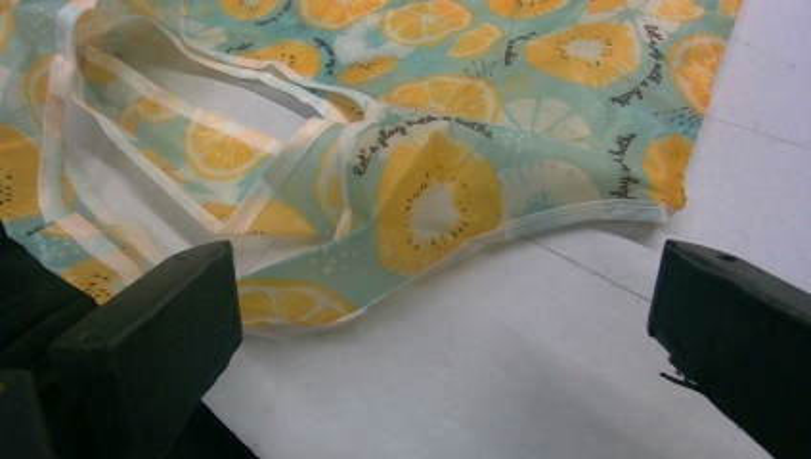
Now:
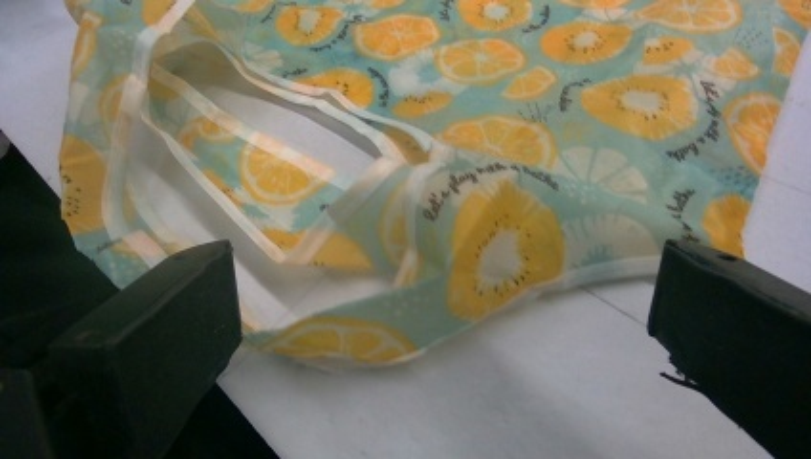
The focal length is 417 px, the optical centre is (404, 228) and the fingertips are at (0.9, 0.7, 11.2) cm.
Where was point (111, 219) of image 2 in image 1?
[48, 206]
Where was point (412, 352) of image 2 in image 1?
[351, 312]
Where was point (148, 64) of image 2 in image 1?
[73, 42]
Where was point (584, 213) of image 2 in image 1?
[521, 160]
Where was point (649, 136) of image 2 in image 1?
[592, 83]
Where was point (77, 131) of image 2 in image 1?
[4, 116]
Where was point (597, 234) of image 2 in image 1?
[535, 181]
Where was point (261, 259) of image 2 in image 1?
[198, 231]
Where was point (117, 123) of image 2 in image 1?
[48, 107]
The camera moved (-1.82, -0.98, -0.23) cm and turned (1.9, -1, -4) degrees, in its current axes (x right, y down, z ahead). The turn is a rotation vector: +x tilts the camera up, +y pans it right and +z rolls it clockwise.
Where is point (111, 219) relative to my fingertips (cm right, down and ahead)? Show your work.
In image 1: (48, 206)
Lens distortion: small
Corrected for the turn = (48, 206) rotated by (-1.9, 1, 4) degrees = (63, 196)
Shift in x = 63 - 111 = -48 px
Pixels from centre = 63 - 404 = -341 px
Depth = (focal length * move right - pixels from centre * move ahead) / shift = (417 * (-1.82) - (-341) * (-0.23)) / (-48) = (-758.94 - 78.43) / (-48) = -837.37 / (-48) = 17.4 cm
Right of the camera ≈ -12.4 cm
Down from the camera ≈ -0.4 cm
Offset = (right, down, depth) - fingertips = (-12.4, -0.4, 17.4) - (0.9, 0.7, 11.2) = (-13.3, -1.1, 6.2) cm
Between the fingers? no
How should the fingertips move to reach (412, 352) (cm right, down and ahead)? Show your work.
In image 1: (351, 312)
Lens distortion: small
Corrected for the turn = (351, 312) rotated by (-1.9, 1, 4) degrees = (352, 323)
Shift in x = 352 - 412 = -60 px
Pixels from centre = 352 - 404 = -52 px
Depth = (focal length * move right - pixels from centre * move ahead) / shift = (417 * (-1.82) - (-52) * (-0.23)) / (-60) = (-758.94 - 11.96) / (-60) = -770.9 / (-60) = 12.8 cm
Right of the camera = (x - centre x) * depth / focal length = (412 - 404) * 12.8 / 417 = 0.2 cm
Down from the camera = (y - centre y) * depth / focal length = (352 - 228) * 12.8 / 417 = 3.8 cm
Offset = (right, down, depth) - fingertips = (0.2, 3.8, 12.8) - (0.9, 0.7, 11.2) = (-0.7, 3.1, 1.6) cm
Between the fingers? no
